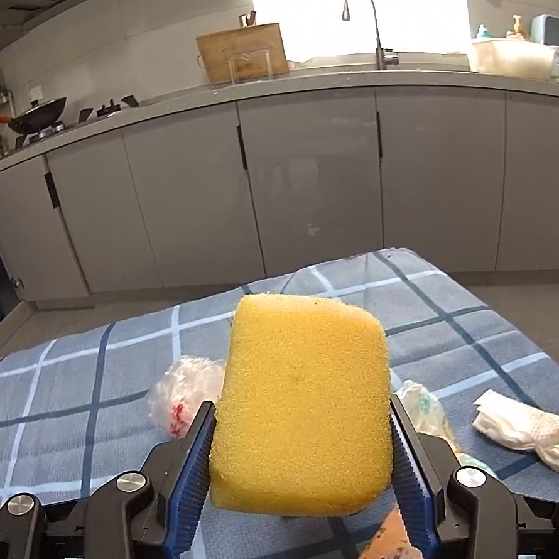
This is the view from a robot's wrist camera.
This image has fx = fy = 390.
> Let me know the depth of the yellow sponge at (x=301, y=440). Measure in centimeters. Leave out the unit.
9.9
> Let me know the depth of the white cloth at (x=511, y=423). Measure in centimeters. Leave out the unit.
27.9
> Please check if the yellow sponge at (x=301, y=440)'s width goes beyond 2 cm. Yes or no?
yes
